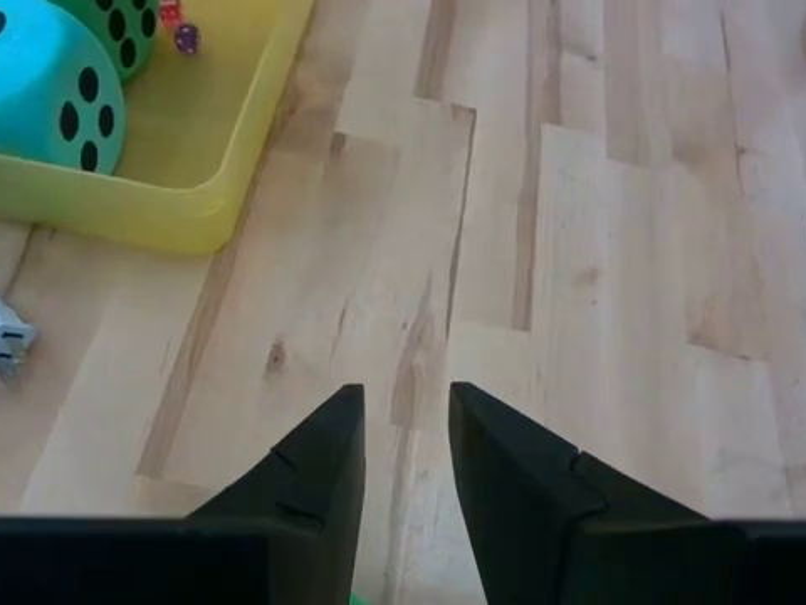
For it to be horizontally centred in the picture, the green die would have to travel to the right.
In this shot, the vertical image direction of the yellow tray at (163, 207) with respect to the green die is down.
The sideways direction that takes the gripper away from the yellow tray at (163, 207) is right.
